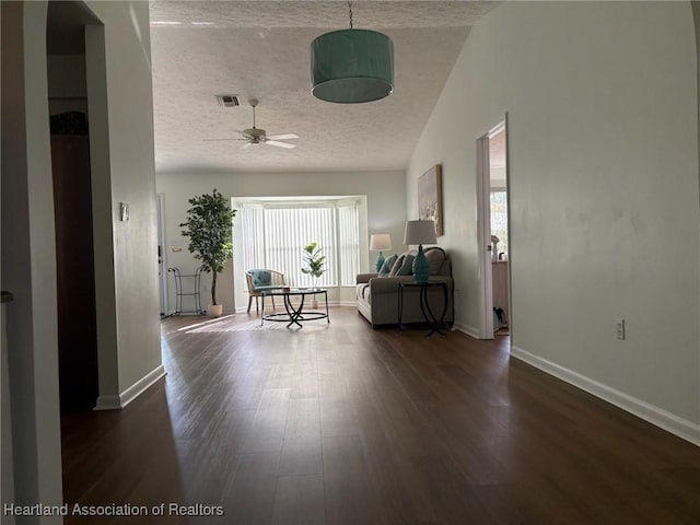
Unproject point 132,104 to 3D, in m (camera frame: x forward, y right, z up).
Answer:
(3.39, -1.58, 1.15)

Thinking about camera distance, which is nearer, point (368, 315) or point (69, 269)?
point (69, 269)

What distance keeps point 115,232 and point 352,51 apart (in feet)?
6.06

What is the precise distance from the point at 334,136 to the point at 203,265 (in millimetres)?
3325

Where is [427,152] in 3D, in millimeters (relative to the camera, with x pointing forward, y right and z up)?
(7207, 1196, 1705)

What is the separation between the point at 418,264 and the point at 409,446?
359 cm

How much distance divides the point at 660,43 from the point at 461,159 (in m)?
3.21

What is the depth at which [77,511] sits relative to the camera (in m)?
1.65

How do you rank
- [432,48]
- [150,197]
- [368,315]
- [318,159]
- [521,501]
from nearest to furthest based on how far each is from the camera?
[521,501] < [150,197] < [432,48] < [368,315] < [318,159]

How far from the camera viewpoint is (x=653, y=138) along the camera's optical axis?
2.33 m

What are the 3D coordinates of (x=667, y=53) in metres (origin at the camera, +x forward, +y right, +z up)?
(2.22, 1.52, 1.00)

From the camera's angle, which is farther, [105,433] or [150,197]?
[150,197]

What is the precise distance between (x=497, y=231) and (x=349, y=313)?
3361mm

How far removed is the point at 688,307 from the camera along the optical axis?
216cm

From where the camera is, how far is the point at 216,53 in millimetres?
5266

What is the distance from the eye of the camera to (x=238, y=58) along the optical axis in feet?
17.6

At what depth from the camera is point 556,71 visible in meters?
3.27

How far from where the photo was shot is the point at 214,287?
27.5 ft

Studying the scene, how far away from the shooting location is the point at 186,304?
345 inches

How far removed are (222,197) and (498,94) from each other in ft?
18.6

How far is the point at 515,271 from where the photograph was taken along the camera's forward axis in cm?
403

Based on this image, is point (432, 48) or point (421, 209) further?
point (421, 209)

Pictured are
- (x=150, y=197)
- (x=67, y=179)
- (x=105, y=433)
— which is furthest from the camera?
(x=150, y=197)
